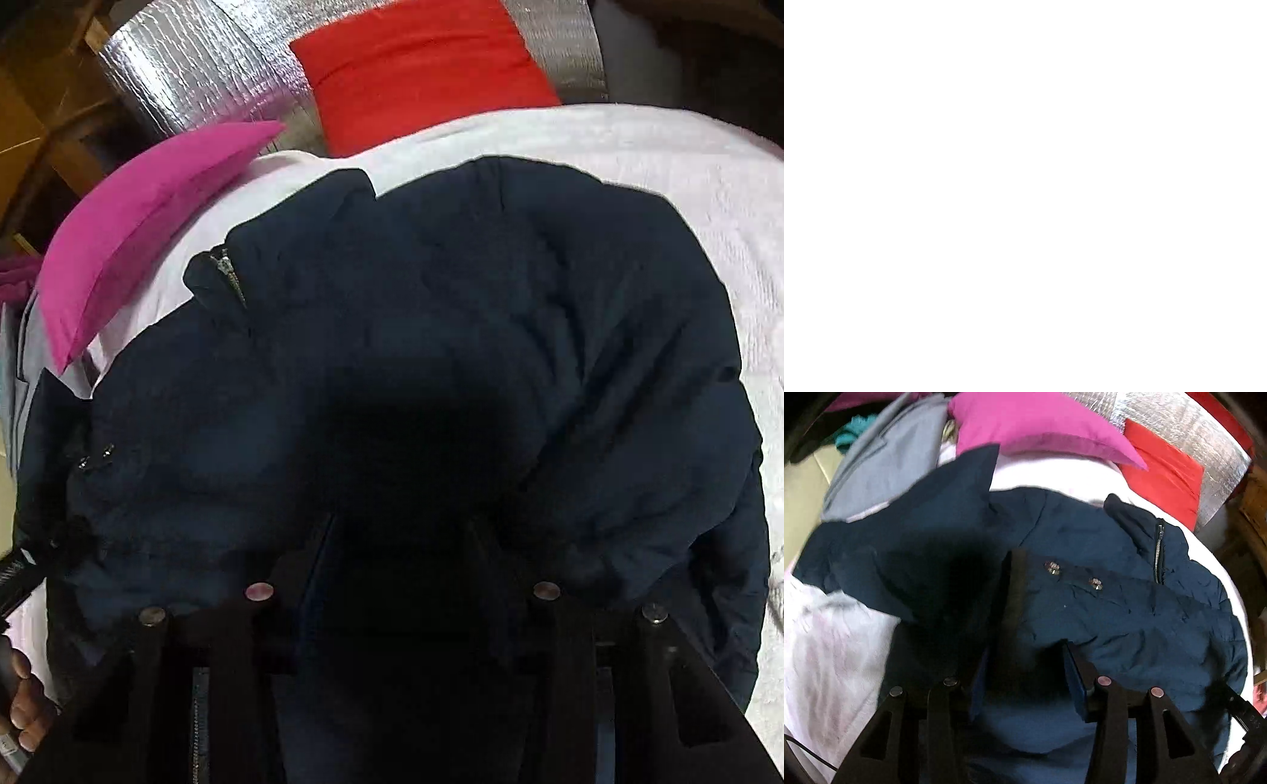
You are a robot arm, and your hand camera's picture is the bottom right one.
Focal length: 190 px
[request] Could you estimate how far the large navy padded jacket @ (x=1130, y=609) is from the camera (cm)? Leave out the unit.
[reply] 14.9
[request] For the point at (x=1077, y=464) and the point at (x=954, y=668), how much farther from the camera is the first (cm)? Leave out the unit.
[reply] 19.2
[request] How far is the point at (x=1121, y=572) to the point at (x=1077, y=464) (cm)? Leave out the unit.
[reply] 26.1
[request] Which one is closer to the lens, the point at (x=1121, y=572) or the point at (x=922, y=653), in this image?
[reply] point at (x=922, y=653)
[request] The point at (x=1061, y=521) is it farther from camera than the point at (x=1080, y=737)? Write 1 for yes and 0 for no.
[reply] 1
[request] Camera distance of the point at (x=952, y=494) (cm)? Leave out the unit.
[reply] 11.1
